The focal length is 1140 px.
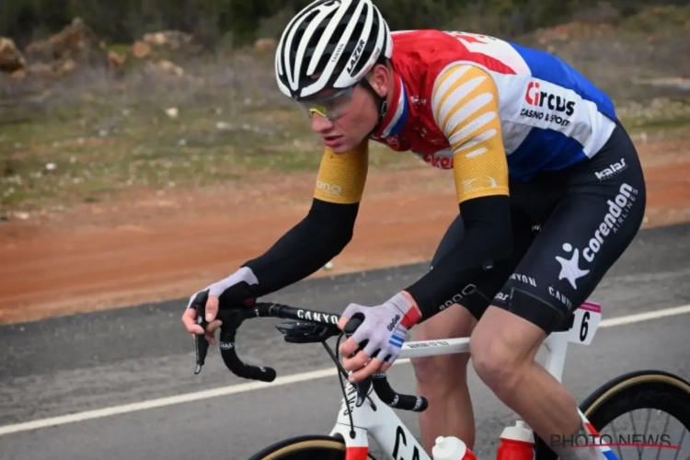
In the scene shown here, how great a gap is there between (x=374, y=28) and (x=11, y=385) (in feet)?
13.2

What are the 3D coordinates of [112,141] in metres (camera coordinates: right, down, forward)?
(-2.67, -1.02, 13.14)

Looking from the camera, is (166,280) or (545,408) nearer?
(545,408)

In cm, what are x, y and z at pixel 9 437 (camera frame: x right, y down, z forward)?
(-167, 103, 570)

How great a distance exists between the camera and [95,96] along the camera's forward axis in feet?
45.7

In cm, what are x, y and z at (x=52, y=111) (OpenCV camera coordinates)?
(-344, -139, 1347)

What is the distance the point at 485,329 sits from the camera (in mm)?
3480

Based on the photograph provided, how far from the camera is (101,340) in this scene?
7316 millimetres

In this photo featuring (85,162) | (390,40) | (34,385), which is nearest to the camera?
(390,40)

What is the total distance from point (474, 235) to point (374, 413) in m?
0.59

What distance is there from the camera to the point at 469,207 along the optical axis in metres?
3.30

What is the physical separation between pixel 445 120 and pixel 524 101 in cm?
38

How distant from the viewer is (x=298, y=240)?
12.3 feet

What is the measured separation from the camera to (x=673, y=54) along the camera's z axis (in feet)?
57.4

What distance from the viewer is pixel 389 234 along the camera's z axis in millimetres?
10578

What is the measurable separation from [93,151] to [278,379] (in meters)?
7.09

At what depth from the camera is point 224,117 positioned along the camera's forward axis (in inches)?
557

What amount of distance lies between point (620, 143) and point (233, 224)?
7.47 metres

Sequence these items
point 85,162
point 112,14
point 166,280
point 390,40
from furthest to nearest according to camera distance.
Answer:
point 112,14, point 85,162, point 166,280, point 390,40

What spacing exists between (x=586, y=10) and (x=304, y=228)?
1521cm

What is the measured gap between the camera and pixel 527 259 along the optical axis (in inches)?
142

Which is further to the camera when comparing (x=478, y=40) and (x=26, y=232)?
(x=26, y=232)

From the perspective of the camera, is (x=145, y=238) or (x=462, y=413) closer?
(x=462, y=413)
